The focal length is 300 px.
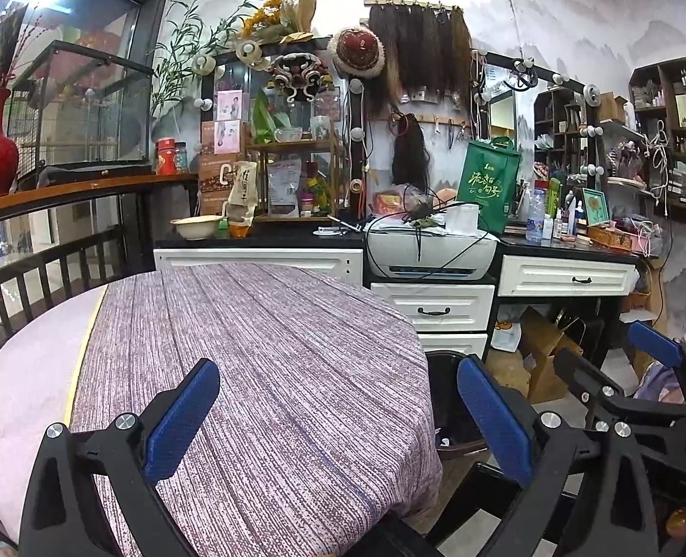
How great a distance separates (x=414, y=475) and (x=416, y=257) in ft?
2.276

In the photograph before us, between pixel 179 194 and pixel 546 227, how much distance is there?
169.4 centimetres

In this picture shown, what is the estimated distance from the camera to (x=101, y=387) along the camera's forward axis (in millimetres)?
256

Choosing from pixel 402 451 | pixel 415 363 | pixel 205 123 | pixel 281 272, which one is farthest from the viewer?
pixel 205 123

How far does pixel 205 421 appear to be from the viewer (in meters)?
0.244

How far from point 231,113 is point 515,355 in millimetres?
1625

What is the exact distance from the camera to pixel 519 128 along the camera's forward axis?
7.911 feet

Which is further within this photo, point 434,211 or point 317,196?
point 317,196

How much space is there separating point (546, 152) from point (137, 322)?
2969 mm

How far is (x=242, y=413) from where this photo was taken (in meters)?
0.263

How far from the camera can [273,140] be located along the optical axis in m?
1.022

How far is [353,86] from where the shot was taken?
1.015 m

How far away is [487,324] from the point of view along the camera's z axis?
95.7 centimetres

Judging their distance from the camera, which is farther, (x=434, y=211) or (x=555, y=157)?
(x=555, y=157)

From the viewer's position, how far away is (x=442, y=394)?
67.4 cm

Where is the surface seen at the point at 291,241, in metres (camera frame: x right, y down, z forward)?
(-0.164, -0.117, 0.925)

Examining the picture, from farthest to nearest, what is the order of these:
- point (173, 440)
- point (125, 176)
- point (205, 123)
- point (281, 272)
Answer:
point (205, 123) > point (125, 176) > point (281, 272) > point (173, 440)

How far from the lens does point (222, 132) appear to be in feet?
3.502

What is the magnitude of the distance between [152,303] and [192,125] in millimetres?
1125

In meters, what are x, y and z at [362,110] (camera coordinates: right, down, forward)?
(0.079, -0.678, 1.063)

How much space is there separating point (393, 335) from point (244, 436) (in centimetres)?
25.4

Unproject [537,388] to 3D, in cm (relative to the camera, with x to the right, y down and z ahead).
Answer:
(87.5, 49.8, 105.8)

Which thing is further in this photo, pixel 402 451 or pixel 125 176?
pixel 125 176
